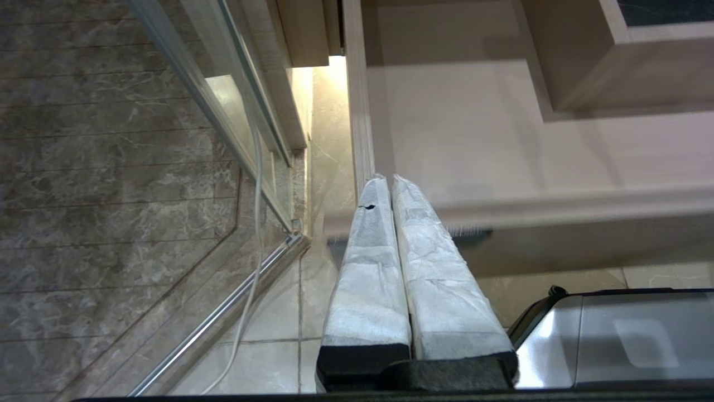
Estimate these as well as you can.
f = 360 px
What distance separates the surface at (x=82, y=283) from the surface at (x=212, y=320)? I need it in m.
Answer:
Roughly 0.253m
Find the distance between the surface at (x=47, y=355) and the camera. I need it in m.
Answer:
Roughly 0.598m
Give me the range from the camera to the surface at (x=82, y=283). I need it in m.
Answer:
Roughly 0.635m
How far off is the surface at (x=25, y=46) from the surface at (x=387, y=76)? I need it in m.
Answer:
Roughly 0.900m
